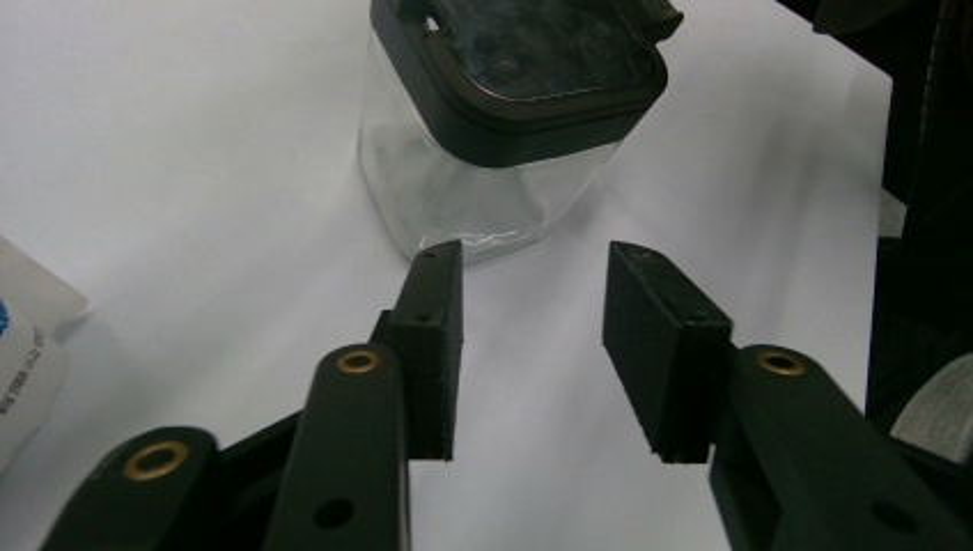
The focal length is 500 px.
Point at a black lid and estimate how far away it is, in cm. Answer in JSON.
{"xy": [531, 74], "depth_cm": 12.9}
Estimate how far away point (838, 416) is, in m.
0.06
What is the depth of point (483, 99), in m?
0.12
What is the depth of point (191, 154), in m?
0.18
